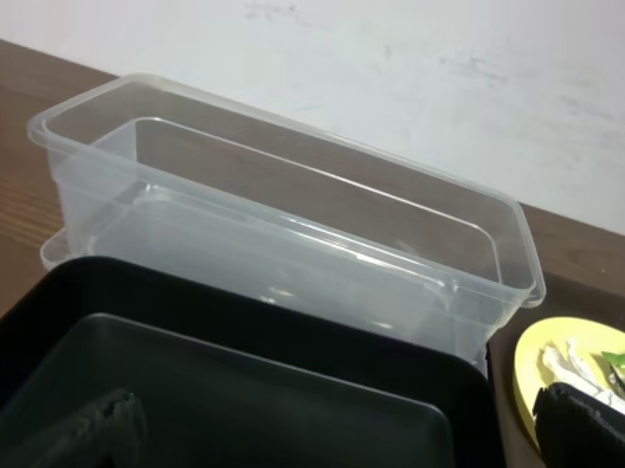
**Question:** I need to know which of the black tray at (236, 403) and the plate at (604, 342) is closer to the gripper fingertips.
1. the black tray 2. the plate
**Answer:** 1

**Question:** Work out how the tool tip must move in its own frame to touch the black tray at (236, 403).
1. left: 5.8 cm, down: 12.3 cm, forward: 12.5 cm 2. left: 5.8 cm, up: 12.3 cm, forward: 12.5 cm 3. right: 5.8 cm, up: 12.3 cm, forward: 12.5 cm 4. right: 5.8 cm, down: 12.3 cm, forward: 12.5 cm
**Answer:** 1

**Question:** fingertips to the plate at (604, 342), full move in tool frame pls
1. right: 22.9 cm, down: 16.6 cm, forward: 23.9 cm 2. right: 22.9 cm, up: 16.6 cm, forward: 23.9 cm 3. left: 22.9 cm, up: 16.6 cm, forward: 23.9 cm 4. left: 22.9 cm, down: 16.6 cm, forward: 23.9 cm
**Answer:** 1

